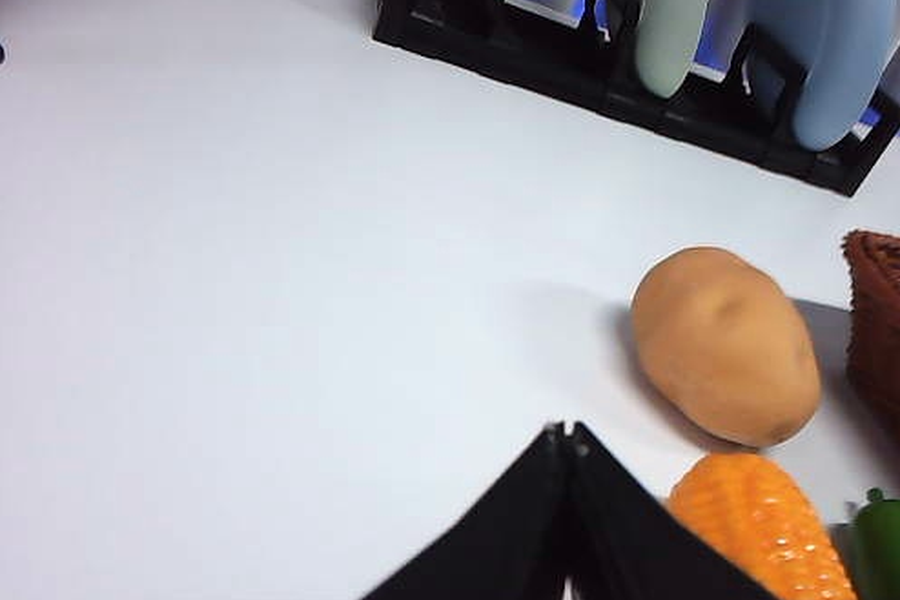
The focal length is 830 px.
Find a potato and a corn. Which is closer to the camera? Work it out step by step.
Potato: pixel (724, 341), depth ≈ 30.3 cm
Corn: pixel (736, 500), depth ≈ 23.8 cm
Comparison: 23.8 < 30.3
Closer to the camera: corn
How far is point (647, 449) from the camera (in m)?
0.32
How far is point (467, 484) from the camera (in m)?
0.27
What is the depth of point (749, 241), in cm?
52.6
